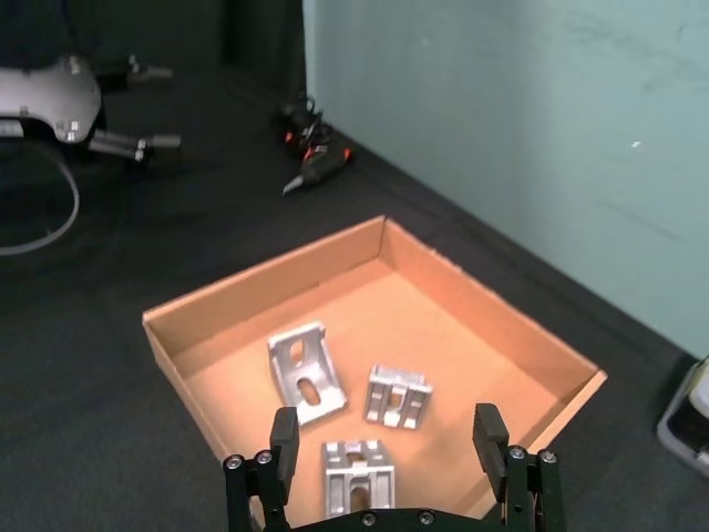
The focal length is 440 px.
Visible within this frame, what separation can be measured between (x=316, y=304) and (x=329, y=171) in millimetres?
197

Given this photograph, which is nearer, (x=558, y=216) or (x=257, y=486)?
(x=257, y=486)

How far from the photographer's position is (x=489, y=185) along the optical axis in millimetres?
772

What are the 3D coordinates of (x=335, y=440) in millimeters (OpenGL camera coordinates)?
(-11, -102, -255)

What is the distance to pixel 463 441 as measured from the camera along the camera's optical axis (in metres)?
0.264

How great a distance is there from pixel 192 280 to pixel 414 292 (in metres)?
0.180

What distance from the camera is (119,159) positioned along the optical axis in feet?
1.008

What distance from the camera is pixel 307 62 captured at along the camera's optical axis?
101.7 centimetres

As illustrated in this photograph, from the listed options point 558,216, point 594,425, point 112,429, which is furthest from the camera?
point 558,216

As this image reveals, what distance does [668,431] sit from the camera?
10.70 inches

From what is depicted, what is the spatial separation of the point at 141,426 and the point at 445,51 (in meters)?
0.736

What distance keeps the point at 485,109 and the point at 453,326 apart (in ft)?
1.686

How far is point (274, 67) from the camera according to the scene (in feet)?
3.166

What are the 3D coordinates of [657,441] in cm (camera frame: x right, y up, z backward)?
(19.6, -11.3, -27.9)

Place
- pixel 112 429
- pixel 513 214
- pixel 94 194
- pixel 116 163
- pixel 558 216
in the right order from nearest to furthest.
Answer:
pixel 112 429
pixel 116 163
pixel 94 194
pixel 558 216
pixel 513 214

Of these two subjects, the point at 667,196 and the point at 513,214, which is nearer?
the point at 667,196

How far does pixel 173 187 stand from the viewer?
44.3 centimetres

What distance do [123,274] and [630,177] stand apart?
61.6 centimetres

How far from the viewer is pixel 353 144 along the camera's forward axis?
0.565m

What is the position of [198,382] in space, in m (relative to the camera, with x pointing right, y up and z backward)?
(-0.098, -0.073, -0.274)

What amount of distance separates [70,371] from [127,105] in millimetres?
444

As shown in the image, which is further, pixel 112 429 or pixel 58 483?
pixel 112 429

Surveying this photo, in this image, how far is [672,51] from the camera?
50.0 centimetres
